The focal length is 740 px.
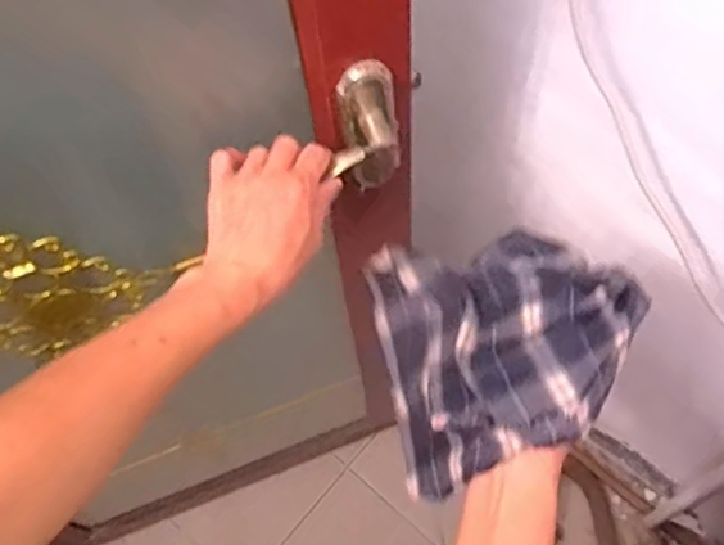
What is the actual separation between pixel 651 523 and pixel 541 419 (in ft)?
2.96

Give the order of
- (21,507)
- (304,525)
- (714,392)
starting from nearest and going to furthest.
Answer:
(21,507)
(714,392)
(304,525)

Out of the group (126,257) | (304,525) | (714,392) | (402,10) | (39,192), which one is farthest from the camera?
(304,525)

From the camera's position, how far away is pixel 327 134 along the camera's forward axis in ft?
1.88

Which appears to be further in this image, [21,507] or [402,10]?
[402,10]

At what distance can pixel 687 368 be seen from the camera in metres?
0.89

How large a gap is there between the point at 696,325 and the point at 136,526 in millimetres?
999

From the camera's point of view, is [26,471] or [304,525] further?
[304,525]

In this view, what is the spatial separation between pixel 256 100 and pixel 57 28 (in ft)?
0.63

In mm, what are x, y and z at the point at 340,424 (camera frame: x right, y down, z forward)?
(-38, 275, 1333)

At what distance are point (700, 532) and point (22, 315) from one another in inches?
41.89

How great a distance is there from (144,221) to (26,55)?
0.19 m

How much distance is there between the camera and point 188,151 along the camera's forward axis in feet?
2.16

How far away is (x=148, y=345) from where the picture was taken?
1.440 ft

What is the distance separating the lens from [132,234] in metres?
0.67

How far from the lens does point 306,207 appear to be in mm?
515

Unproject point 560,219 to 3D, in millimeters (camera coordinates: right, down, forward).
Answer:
(231, -62, 858)

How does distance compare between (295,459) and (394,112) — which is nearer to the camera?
(394,112)

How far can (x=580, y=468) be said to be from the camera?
4.254 ft

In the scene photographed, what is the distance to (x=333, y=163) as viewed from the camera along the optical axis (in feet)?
1.84

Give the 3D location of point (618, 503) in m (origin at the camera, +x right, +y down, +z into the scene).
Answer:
(0.458, 0.412, 1.321)

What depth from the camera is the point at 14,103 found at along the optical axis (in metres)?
0.54

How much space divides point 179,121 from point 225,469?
83.6 cm
